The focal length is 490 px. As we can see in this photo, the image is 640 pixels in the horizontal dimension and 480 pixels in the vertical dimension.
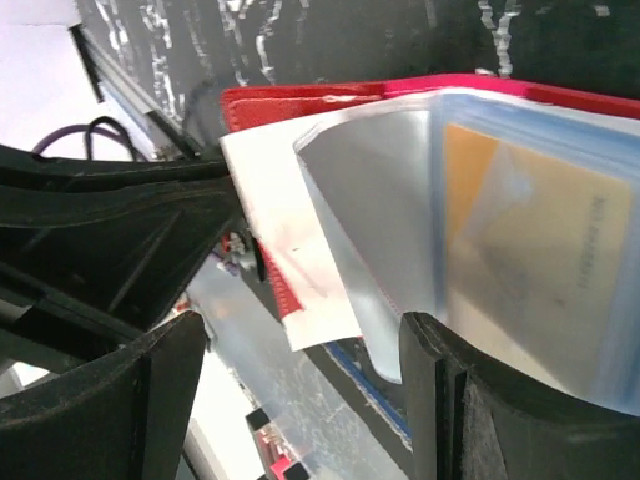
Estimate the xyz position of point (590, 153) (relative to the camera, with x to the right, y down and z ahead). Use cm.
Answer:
(5.6, -1.8, 10.1)

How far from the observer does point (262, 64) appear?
23.3 cm

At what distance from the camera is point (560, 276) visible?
119mm

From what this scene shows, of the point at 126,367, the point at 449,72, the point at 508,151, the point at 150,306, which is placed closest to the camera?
the point at 126,367

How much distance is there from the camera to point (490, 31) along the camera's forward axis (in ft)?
0.404

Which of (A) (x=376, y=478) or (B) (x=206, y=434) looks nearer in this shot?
(A) (x=376, y=478)

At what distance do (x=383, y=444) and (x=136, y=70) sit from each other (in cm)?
37.1

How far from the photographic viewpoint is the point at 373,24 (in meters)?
0.158

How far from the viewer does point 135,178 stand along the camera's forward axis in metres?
0.198

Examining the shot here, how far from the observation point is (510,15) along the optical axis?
0.117 metres

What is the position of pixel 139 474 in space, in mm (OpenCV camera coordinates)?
(-35, 45, 91)

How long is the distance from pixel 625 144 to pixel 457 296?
0.075 meters

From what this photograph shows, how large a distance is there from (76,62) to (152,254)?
0.513 meters

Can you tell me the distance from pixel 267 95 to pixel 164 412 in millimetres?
103

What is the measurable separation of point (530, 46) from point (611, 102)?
24 mm

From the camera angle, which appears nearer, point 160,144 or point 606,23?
point 606,23

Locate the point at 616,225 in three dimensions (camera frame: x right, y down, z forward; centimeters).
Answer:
(6.2, -0.3, 10.1)

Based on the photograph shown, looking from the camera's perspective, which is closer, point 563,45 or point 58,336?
point 563,45

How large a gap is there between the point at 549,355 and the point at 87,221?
15.6cm

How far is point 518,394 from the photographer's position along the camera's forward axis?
0.078 m

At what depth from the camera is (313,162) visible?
146 millimetres

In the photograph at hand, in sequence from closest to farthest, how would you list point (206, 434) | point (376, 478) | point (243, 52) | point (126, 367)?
point (126, 367) < point (243, 52) < point (376, 478) < point (206, 434)

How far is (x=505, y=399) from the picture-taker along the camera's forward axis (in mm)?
75
